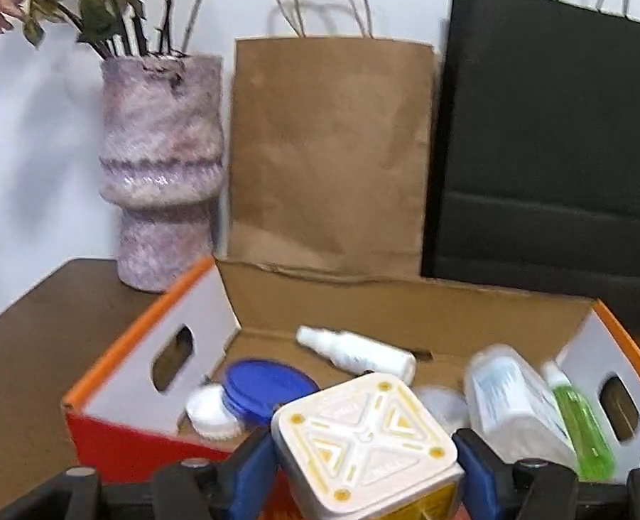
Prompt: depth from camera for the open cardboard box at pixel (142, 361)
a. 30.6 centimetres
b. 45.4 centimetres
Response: a

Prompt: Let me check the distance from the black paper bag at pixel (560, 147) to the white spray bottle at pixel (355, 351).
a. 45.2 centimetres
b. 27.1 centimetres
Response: b

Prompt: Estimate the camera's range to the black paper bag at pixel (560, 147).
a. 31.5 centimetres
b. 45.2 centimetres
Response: b

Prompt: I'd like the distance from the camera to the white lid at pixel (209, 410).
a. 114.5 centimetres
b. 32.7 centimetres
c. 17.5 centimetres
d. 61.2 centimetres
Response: b

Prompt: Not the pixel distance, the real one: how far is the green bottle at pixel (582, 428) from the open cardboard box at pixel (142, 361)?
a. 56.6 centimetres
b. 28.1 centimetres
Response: b

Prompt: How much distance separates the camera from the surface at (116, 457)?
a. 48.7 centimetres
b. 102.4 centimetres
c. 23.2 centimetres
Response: c

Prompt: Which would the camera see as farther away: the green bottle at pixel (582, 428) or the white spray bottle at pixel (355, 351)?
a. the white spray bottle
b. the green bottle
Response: a

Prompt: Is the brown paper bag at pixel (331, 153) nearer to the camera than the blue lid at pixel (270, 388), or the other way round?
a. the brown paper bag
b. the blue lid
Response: b

